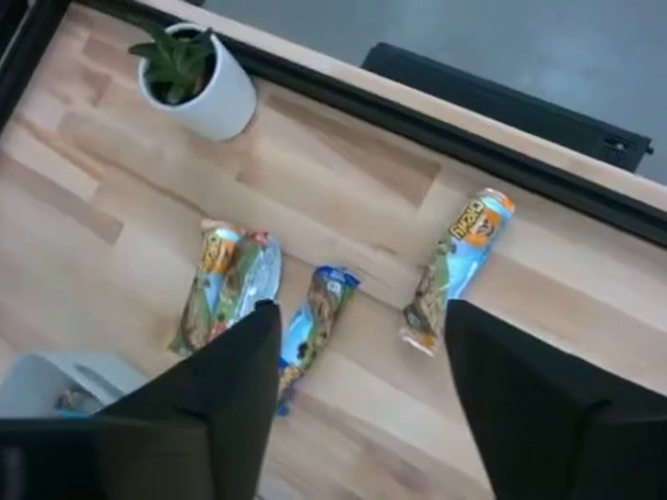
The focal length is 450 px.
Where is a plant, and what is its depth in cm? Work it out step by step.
Pixel: (174, 54)
Opposite edges: (165, 101), (172, 35)
Apparent size = sqrt((172 - 165)^2 + (101 - 35)^2) = 66 px
Physical size ≈ 5.1 cm
Depth = focal length * physical size / apparent size = 450 * 5.1 / 66 = 34.8 cm
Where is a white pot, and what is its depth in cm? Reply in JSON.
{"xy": [217, 113], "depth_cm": 38.0}
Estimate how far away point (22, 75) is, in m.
0.493
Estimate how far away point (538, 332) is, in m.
0.335
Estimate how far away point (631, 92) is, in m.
1.119
